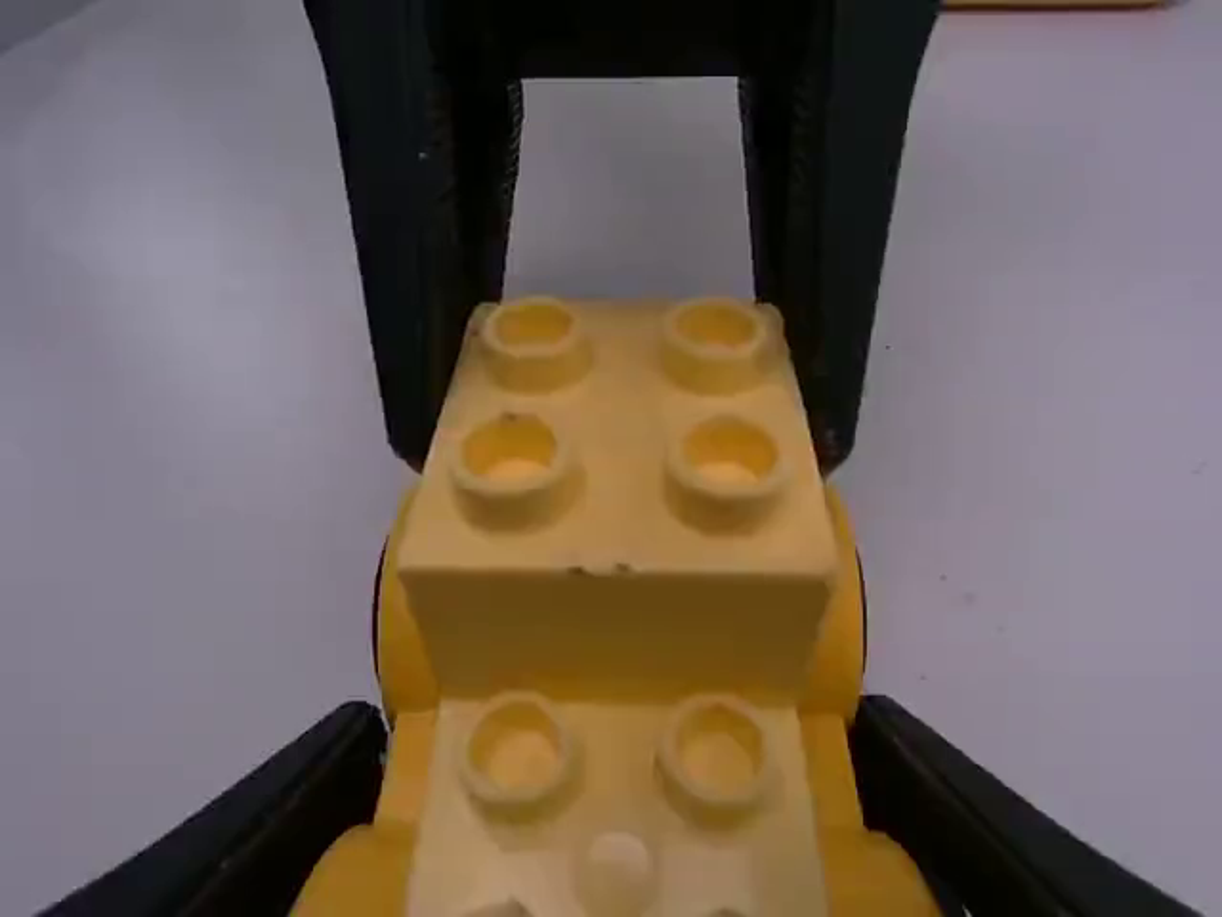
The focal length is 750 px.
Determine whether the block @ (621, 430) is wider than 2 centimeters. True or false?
true

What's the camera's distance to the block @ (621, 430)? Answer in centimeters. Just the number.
6.7

